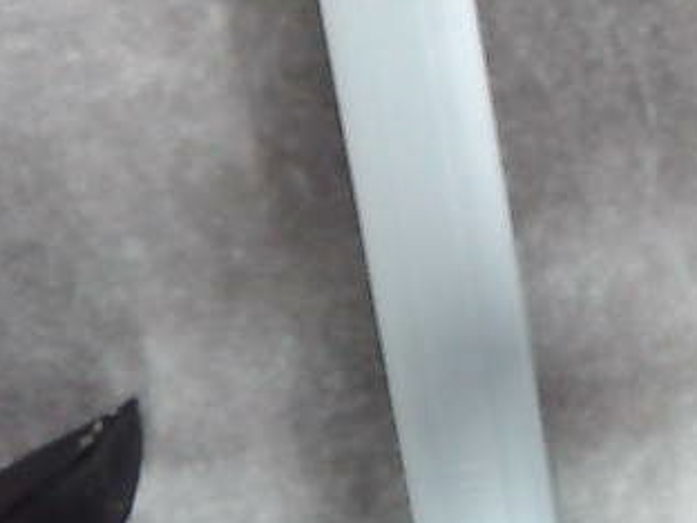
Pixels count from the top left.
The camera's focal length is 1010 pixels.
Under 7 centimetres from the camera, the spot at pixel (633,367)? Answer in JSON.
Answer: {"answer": false}
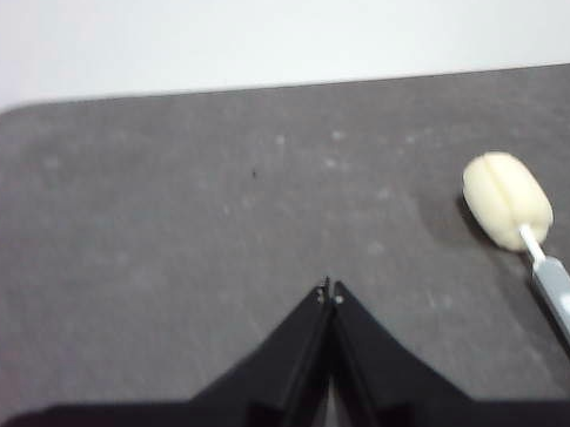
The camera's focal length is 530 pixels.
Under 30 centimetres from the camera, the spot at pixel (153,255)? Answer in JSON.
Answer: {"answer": false}
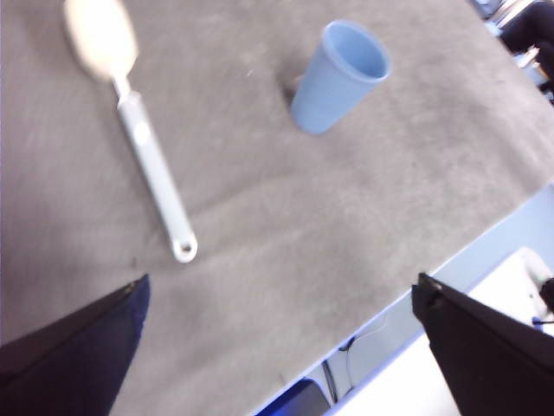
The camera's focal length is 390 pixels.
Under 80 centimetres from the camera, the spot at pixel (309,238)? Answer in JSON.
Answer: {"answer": true}
